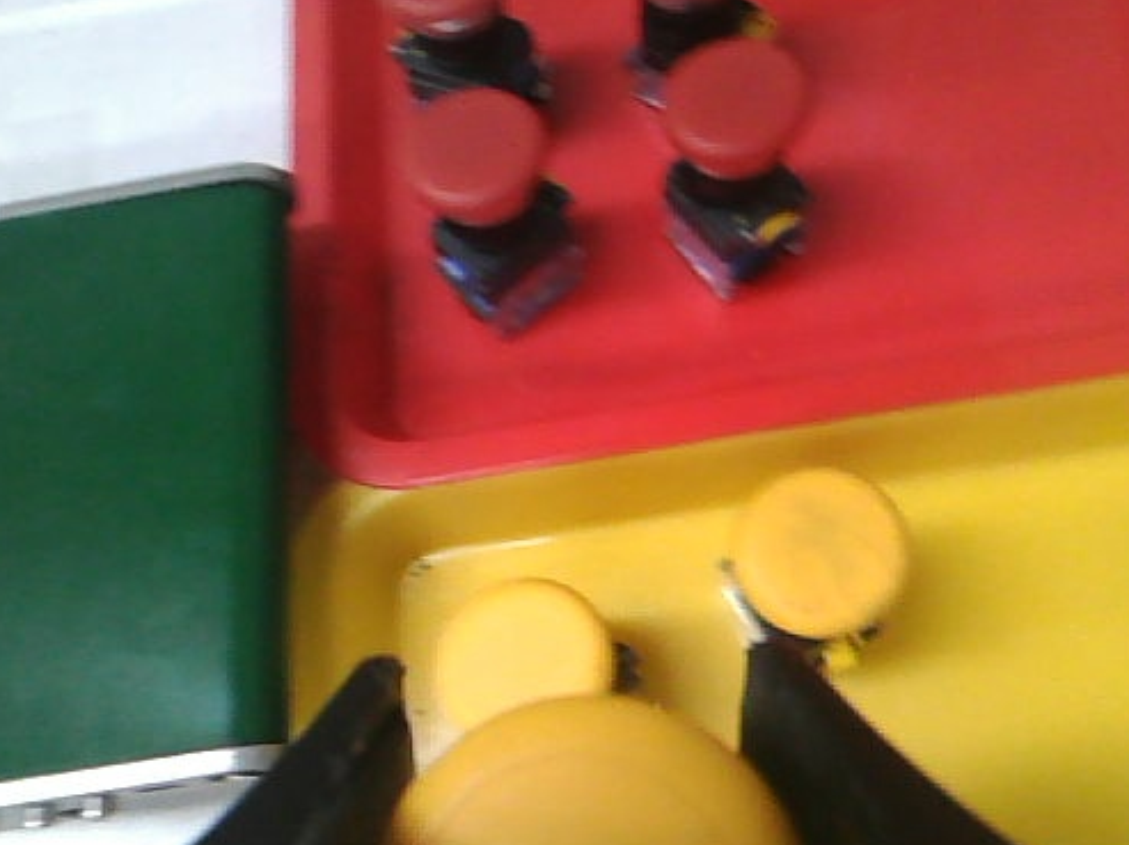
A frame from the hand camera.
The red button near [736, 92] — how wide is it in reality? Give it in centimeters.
3.4 cm
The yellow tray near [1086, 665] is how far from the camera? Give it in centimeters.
30.2 cm
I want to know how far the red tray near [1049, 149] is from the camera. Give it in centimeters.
35.5 cm
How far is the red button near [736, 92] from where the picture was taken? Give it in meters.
0.286 m
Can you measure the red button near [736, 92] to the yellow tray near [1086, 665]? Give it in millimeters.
176 mm
